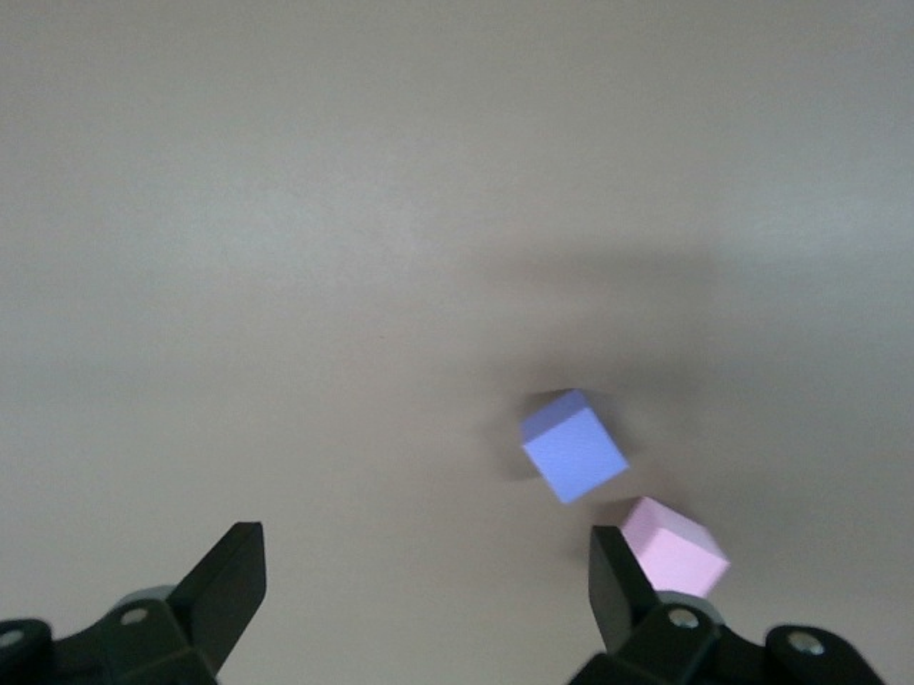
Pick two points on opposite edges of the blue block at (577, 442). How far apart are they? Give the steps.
Real size ≈ 6.1 cm
Edge pixels: (537, 468), (602, 427)
Size in pixels = sqrt((602 - 537)^2 + (468 - 427)^2) = 77 px
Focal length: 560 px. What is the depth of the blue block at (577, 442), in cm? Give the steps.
Depth = focal length * real size / size in pixels = 560 * 6.1 / 77 = 44.4 cm
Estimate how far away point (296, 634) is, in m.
0.549
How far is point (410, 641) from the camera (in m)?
0.544
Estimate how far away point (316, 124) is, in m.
0.463
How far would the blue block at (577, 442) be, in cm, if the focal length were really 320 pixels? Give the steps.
Depth = focal length * real size / size in pixels = 320 * 6.1 / 77 = 25.4 cm
